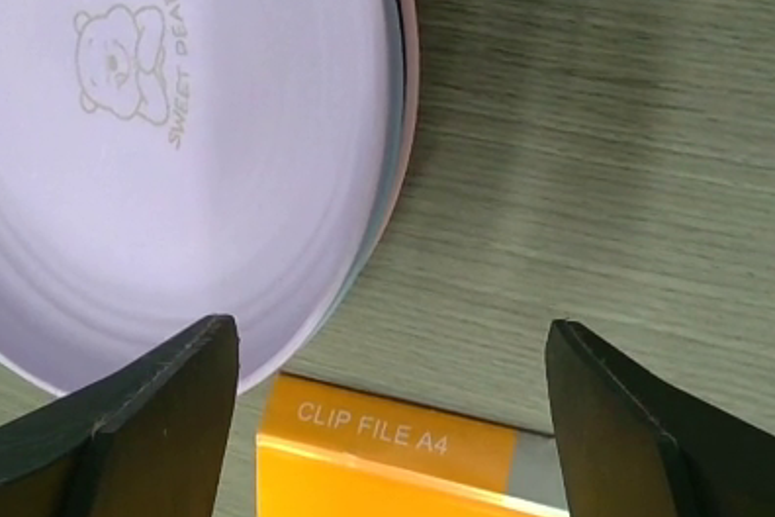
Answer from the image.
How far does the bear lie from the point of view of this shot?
Around 228 millimetres.
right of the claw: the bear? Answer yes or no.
No
